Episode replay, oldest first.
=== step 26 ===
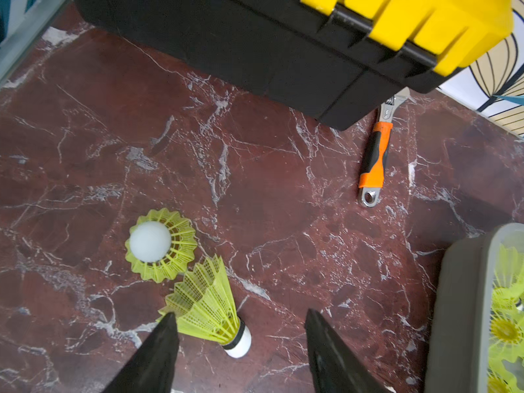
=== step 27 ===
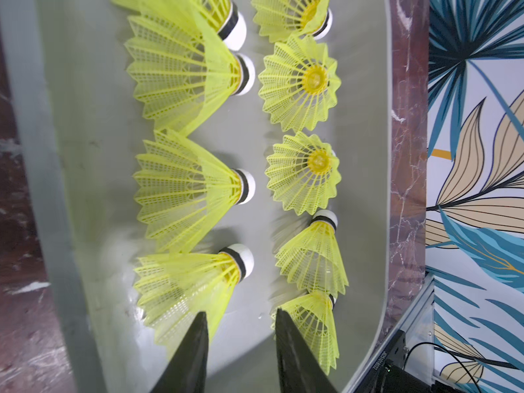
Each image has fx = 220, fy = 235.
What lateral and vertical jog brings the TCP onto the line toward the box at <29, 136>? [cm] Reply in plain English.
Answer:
The horizontal and vertical correction to target the box at <29, 136> is 6cm to the left and 7cm up.
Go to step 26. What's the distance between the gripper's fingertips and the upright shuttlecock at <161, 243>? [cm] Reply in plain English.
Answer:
The gap between the jaw tips and the upright shuttlecock at <161, 243> is about 8cm.
